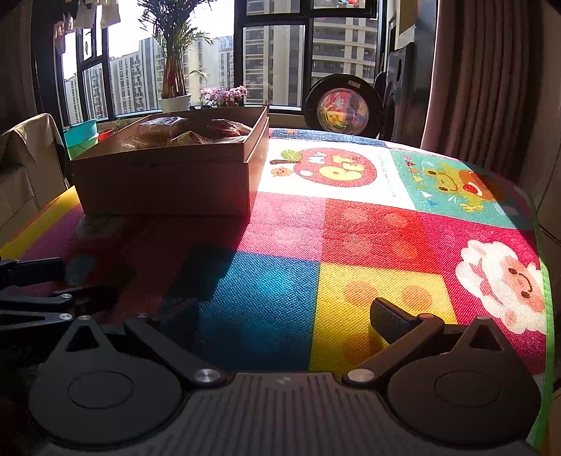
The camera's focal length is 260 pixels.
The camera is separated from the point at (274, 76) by 220.6cm.
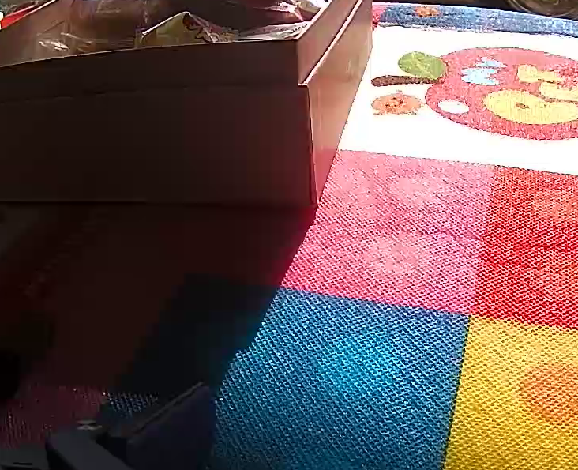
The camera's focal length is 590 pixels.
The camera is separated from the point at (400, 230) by 21.9cm.
